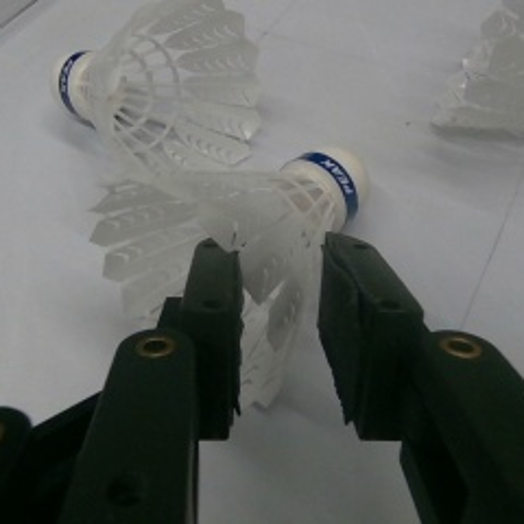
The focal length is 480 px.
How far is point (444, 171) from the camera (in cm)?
16.4
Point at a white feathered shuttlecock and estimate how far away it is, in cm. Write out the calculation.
Pixel: (164, 112)
Edge pixels: (58, 96), (256, 79)
Span in pixels = √((256 - 58)² + (96 - 79)²) = 199 px
Real span ≈ 7.4 cm
Distance = focal length × real span / span in pixels = 480 × 7.4 / 199 = 17.8 cm
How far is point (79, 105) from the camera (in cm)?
17.3
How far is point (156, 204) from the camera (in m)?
0.111
